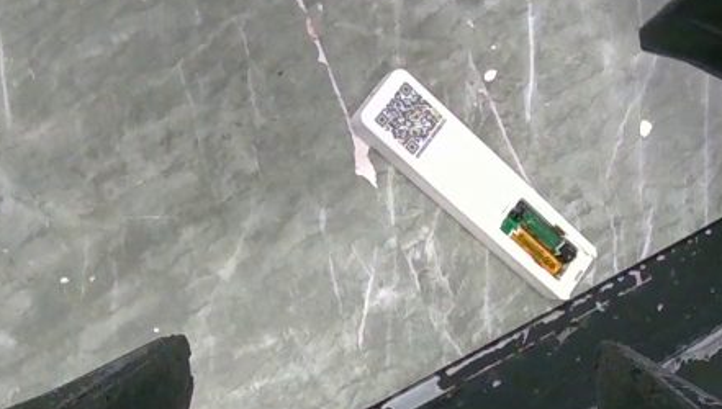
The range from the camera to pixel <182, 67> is 13.3 in.
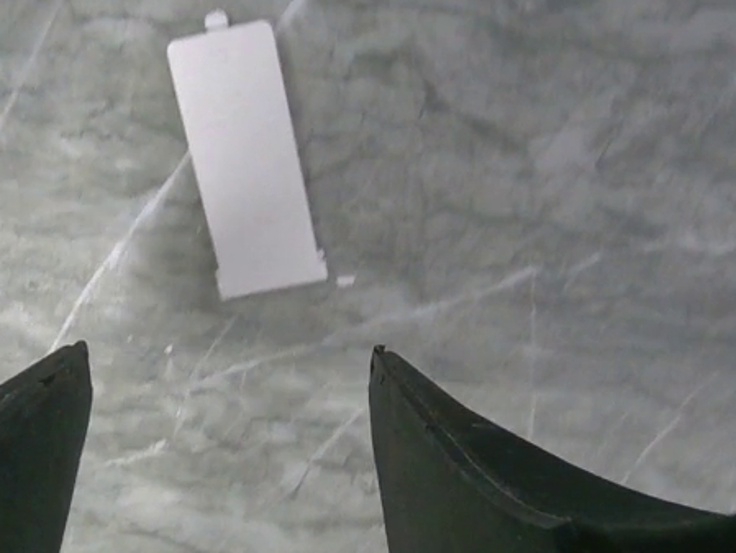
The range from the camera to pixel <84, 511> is 7.5 in.
